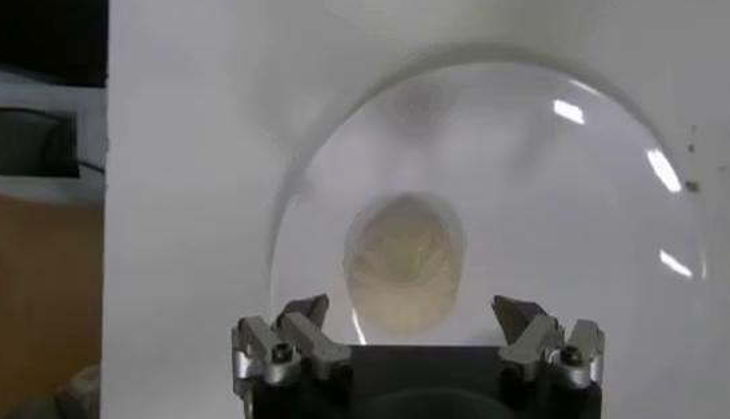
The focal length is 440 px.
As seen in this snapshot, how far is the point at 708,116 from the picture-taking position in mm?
326

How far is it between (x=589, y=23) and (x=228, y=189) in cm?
30.2

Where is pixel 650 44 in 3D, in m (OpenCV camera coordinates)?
(0.224, -0.129, 0.324)

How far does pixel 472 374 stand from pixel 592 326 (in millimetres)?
56

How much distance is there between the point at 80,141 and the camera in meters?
0.81

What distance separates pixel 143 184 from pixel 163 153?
1.03 inches

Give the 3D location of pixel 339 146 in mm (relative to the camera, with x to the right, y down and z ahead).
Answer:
(-17, -43, 303)

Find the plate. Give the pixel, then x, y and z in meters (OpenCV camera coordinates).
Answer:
(600, 209), at (0.180, 0.000, 0.321)

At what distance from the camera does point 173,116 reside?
0.32 meters

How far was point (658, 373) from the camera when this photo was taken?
1.049 ft

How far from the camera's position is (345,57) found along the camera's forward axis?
1.061 ft

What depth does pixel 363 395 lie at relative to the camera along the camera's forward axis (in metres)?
0.14

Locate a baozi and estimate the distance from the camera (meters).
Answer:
(402, 266), 0.279 meters

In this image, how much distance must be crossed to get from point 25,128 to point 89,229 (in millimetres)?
211

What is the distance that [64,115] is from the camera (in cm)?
81.0

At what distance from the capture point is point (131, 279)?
1.063ft
